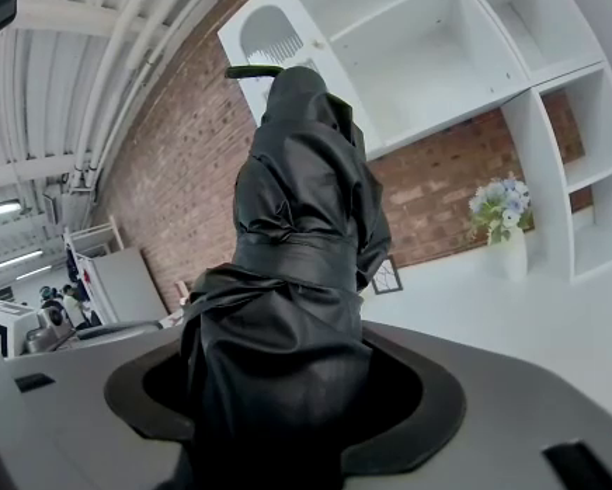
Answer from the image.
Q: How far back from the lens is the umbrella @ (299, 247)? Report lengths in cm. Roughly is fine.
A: About 8 centimeters.
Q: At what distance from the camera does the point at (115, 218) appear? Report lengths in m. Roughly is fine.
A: Somewhere near 2.09 meters.
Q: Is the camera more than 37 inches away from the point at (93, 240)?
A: yes
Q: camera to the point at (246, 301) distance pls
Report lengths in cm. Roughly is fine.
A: Roughly 8 centimeters from the viewpoint.
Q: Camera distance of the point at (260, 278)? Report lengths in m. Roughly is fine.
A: Maybe 0.08 meters.
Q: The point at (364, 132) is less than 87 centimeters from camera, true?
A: yes
